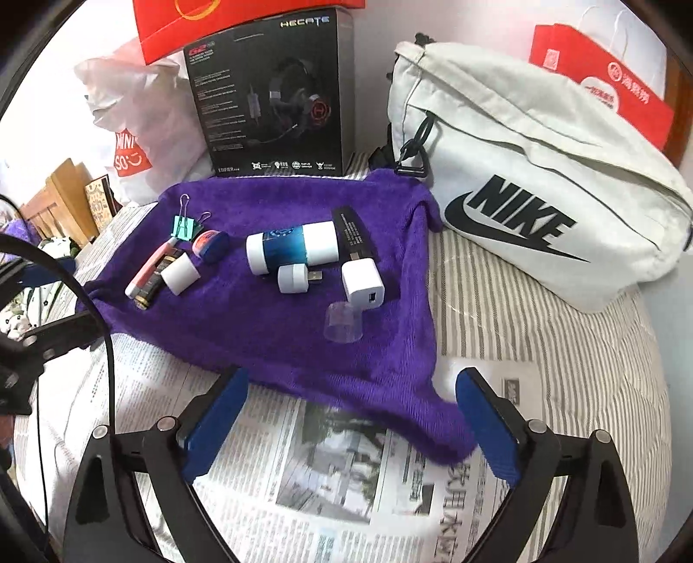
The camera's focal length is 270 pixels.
Which side edge, left or right, could the grey Nike bag at pixel (540, 174) reach only after the longer sideways trip?
[A] right
[B] left
=> B
Does the grey Nike bag at pixel (540, 174) appear somewhere other than right of the photo's centre?
[A] yes
[B] no
=> B
